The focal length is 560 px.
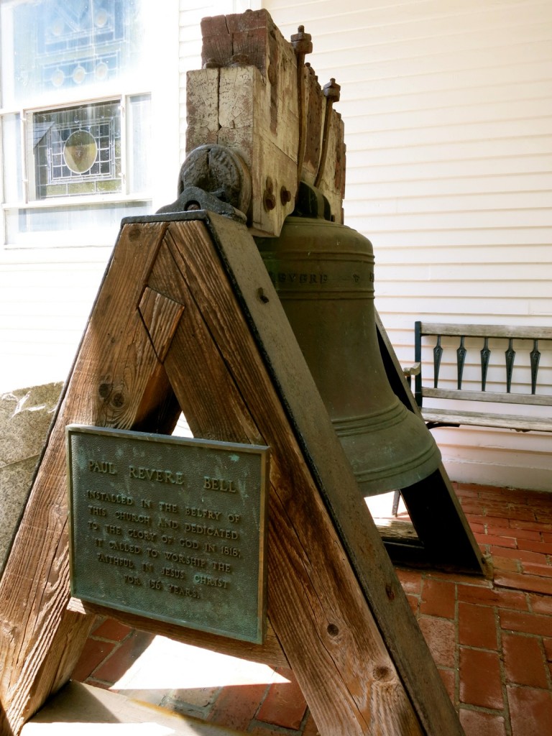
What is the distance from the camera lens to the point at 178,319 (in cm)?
107

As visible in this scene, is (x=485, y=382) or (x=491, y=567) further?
(x=485, y=382)

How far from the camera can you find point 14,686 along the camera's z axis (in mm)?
1313

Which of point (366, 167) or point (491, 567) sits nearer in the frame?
point (491, 567)

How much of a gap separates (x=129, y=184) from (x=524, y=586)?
13.0 ft

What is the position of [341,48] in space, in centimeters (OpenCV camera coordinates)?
(44, -214, 375)

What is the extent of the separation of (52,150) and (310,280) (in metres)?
4.33

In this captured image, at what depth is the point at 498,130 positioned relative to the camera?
3453 millimetres

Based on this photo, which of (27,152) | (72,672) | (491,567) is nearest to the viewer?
(72,672)

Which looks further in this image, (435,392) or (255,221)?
(435,392)

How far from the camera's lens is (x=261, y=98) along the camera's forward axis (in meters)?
1.22

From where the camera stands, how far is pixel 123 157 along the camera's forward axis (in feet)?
14.9

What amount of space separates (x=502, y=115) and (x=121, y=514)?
3404 millimetres

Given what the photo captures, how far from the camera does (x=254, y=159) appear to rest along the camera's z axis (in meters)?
1.20

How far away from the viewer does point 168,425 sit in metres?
1.24

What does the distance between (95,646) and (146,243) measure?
4.80ft

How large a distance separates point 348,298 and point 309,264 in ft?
0.48

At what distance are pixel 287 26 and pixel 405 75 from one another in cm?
91

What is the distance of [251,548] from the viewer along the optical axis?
104 centimetres

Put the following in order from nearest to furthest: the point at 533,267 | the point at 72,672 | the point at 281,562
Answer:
the point at 281,562 → the point at 72,672 → the point at 533,267

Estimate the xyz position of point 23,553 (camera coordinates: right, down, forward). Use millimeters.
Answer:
(-560, 411, 1239)

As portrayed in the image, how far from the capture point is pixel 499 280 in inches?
140

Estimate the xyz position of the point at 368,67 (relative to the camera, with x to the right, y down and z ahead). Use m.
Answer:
(0.61, -1.99, 3.70)
